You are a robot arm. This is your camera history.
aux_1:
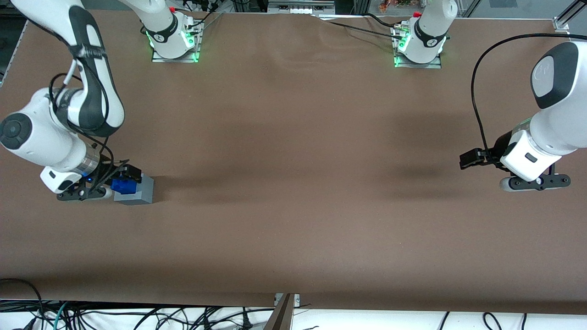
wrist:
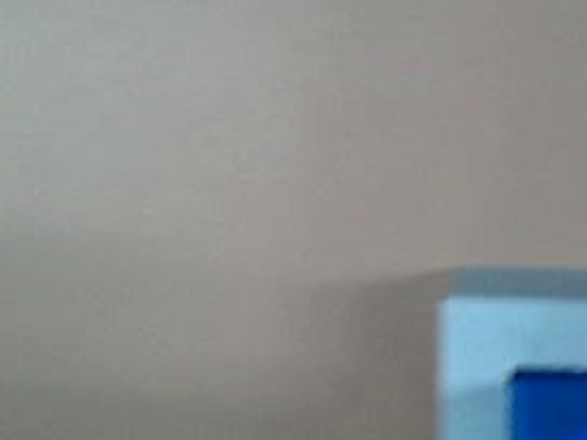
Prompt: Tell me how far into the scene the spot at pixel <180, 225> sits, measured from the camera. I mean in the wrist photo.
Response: 13.5 inches

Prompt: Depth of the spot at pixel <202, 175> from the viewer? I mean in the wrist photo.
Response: 13.4 inches

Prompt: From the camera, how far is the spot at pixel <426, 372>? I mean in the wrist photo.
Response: 12.7 inches

